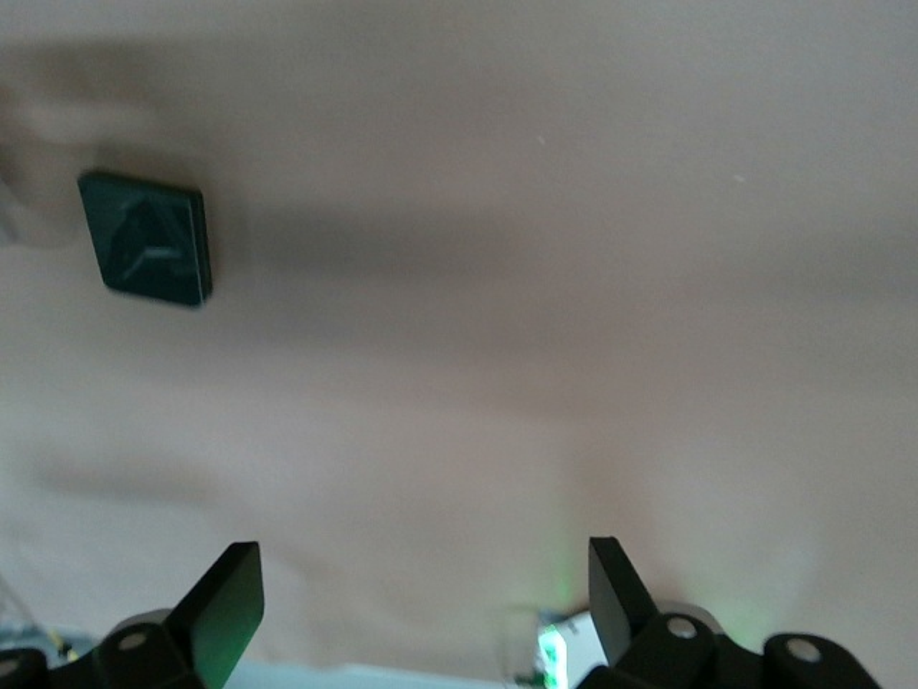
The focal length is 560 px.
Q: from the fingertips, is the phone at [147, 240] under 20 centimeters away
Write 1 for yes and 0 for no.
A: 0
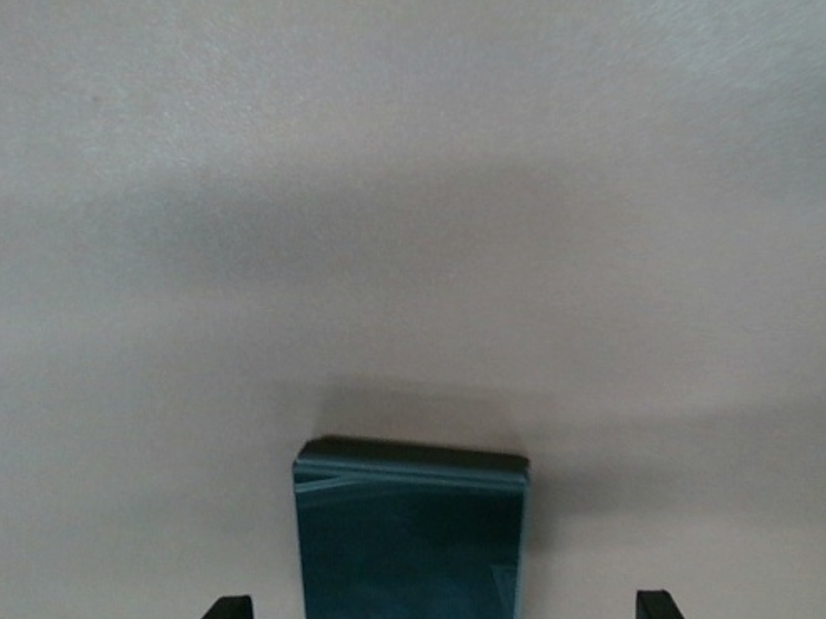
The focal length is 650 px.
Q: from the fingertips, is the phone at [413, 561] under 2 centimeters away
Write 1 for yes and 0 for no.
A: 0
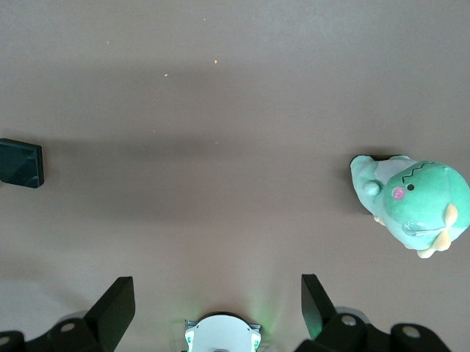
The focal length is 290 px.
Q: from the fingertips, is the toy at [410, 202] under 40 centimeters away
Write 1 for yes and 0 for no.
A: 1
